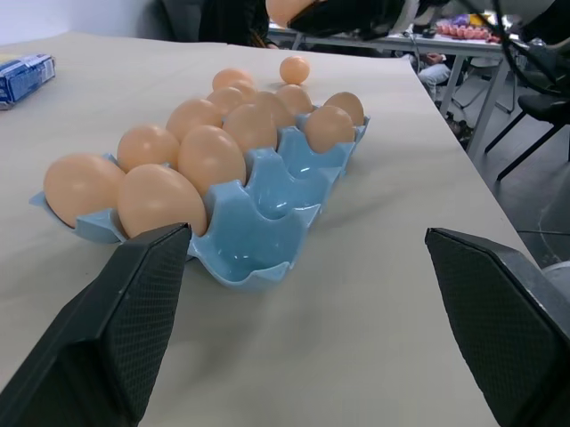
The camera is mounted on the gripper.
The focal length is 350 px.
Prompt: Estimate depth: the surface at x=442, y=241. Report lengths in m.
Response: 0.10 m

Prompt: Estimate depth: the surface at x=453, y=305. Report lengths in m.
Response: 0.09 m

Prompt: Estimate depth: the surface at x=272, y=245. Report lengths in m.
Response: 0.17 m

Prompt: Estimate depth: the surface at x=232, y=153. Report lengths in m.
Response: 0.19 m

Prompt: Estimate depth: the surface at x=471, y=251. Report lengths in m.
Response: 0.08 m

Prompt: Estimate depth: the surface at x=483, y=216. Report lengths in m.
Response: 0.24 m

